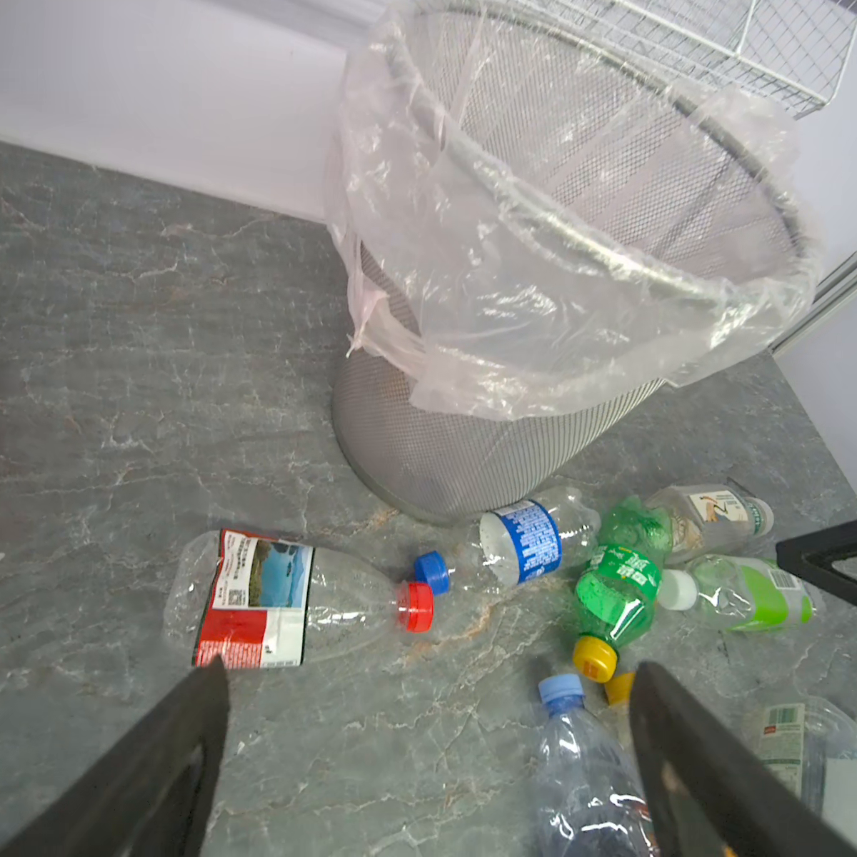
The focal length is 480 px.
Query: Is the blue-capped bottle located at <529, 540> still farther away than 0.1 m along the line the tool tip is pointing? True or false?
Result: true
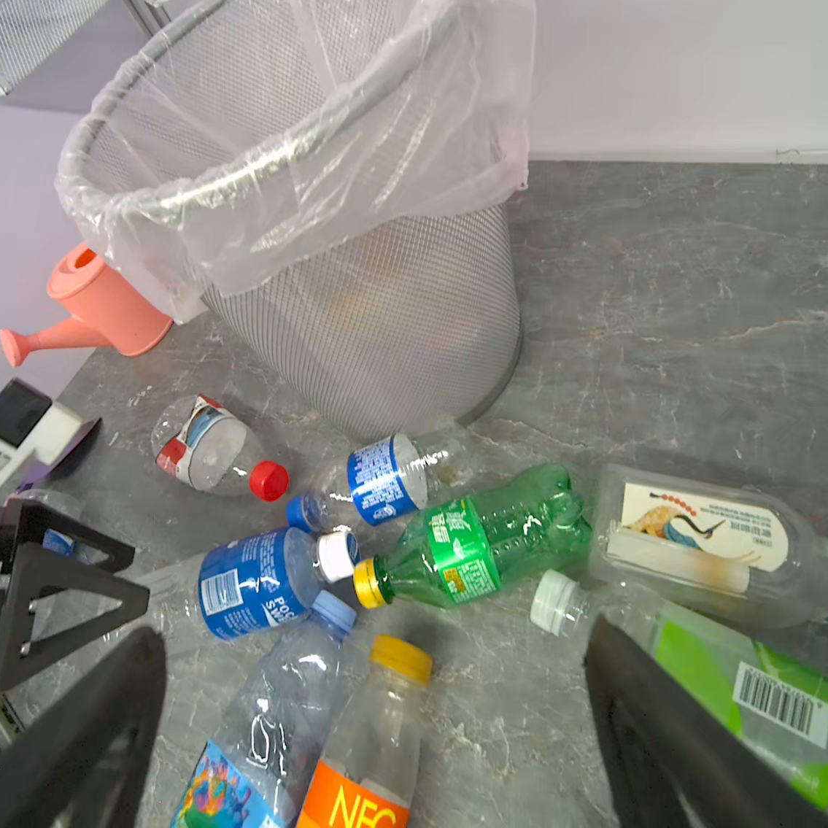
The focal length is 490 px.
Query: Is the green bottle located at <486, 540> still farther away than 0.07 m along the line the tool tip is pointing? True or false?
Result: true
